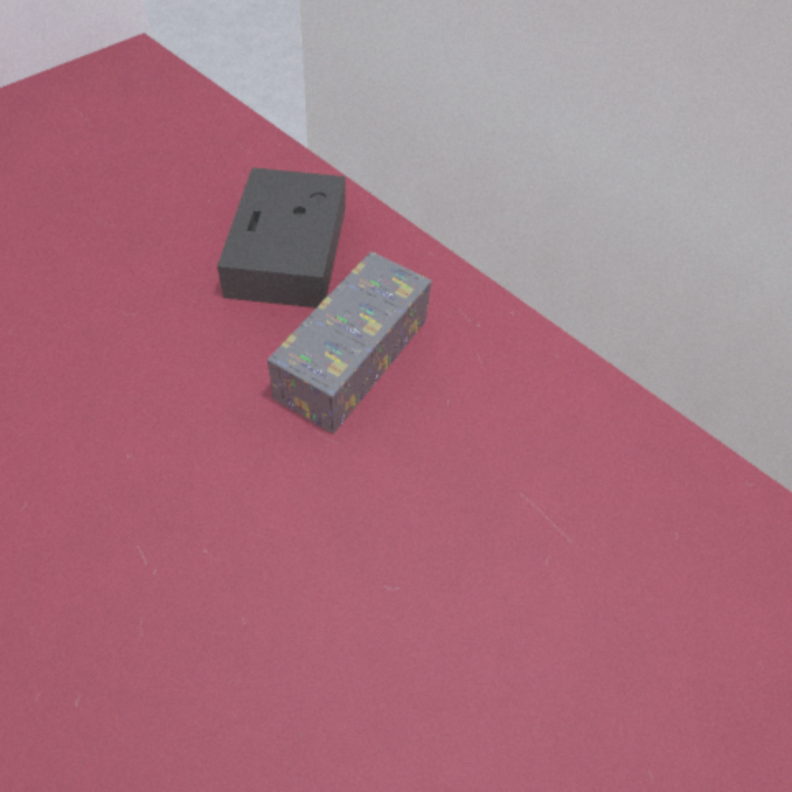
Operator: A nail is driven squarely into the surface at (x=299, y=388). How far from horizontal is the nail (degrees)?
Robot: 1
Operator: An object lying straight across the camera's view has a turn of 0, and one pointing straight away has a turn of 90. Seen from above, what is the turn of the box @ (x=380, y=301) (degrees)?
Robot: 58
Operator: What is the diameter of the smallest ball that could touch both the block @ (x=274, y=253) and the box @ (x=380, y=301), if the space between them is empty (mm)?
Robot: 27
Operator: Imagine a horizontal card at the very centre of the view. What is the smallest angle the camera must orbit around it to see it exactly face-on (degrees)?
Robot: 35
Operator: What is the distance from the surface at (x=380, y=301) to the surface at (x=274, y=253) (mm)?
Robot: 133
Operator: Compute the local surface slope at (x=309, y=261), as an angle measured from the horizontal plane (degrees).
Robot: 0
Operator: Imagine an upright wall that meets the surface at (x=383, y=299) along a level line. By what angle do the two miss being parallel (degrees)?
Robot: 90
